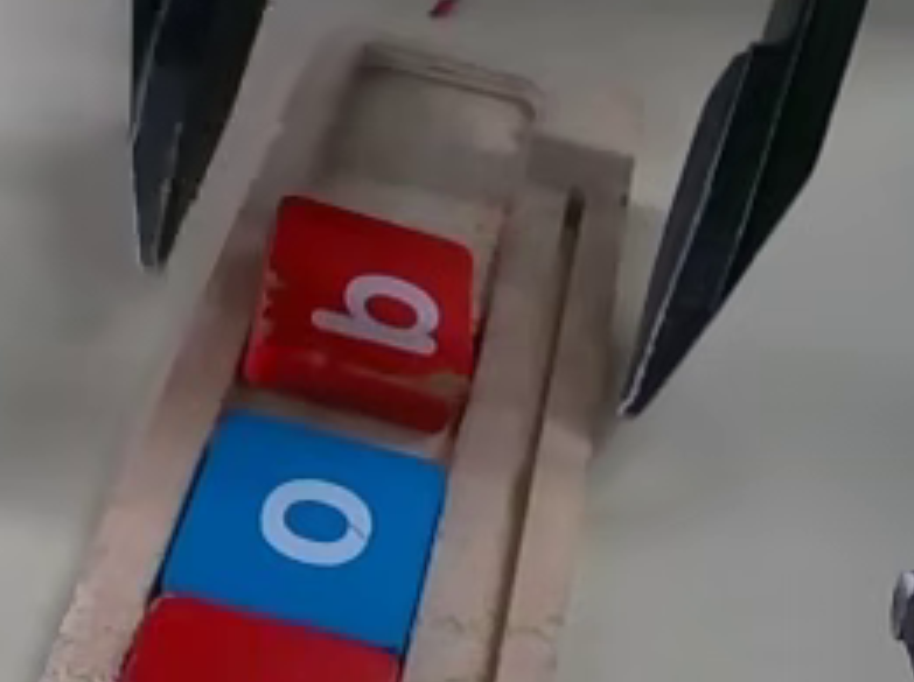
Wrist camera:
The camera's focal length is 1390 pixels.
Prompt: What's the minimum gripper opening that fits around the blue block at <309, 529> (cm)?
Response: ~2.9 centimetres

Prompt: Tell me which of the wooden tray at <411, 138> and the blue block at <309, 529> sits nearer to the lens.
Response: the blue block

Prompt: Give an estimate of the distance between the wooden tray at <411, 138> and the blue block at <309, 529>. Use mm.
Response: ~88 millimetres

